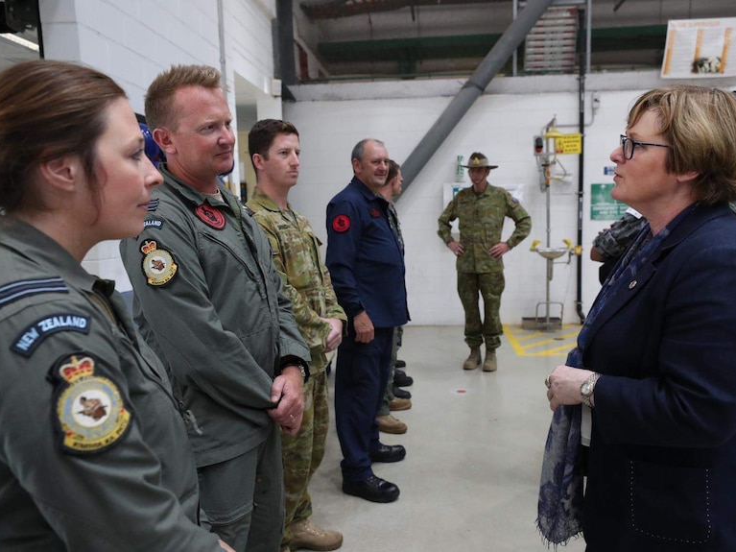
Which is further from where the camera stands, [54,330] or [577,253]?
[577,253]

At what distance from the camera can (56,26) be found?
7.50 ft

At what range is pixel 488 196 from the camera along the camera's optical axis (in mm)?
4955

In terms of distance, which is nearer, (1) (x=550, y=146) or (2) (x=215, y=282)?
(2) (x=215, y=282)

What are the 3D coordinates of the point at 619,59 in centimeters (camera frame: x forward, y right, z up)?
(887, 403, 348)

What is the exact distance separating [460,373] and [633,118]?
362 cm

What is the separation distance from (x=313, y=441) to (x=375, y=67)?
7.91 metres

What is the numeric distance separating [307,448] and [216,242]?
39.4 inches

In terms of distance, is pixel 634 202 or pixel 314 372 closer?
pixel 634 202

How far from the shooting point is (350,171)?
6255 mm

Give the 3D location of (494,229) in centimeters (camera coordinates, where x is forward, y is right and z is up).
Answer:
(489, 112, 41)

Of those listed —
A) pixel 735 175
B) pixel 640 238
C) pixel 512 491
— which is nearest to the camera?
pixel 735 175

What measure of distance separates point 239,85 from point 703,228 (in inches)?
178

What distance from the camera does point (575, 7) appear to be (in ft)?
19.4

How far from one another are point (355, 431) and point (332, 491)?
0.37 m

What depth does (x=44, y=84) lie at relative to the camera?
0.73m

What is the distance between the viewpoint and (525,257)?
244 inches

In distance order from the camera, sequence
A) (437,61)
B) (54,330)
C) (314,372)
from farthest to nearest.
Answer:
(437,61), (314,372), (54,330)

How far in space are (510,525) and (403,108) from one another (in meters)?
4.74

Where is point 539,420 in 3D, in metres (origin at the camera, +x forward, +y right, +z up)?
(3.64, 1.13, -0.96)

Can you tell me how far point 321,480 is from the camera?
2.95m

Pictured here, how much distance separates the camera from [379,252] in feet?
9.46

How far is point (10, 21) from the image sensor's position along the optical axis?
7.19 feet
